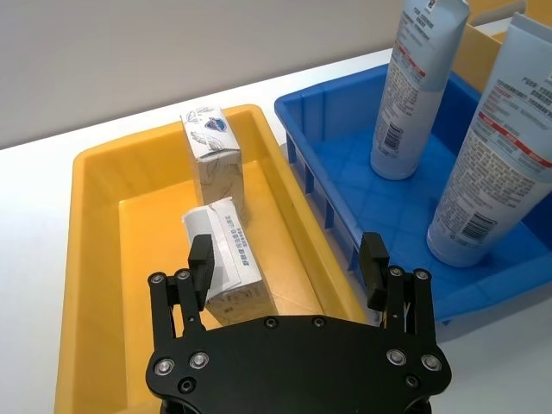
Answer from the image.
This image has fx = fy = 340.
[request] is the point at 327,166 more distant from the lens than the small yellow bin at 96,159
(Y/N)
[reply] Y.
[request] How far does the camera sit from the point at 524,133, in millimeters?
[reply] 186 mm.
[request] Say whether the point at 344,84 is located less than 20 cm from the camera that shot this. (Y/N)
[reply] N.
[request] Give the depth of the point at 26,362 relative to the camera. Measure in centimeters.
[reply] 28.1 cm.
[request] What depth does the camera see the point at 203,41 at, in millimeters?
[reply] 400 mm.
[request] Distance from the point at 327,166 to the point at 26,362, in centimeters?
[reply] 33.4 cm.
